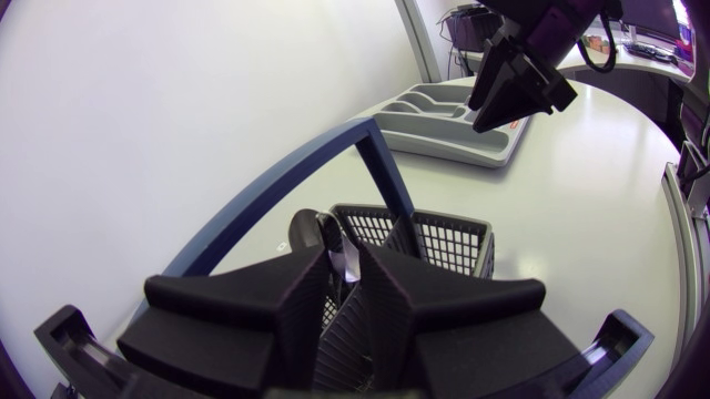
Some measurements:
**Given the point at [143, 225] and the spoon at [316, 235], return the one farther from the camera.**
point at [143, 225]

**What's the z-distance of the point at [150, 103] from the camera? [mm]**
441

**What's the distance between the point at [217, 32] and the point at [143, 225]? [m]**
0.53

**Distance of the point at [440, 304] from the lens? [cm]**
4

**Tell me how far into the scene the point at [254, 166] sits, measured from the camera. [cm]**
66

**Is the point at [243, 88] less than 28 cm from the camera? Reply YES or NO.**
NO

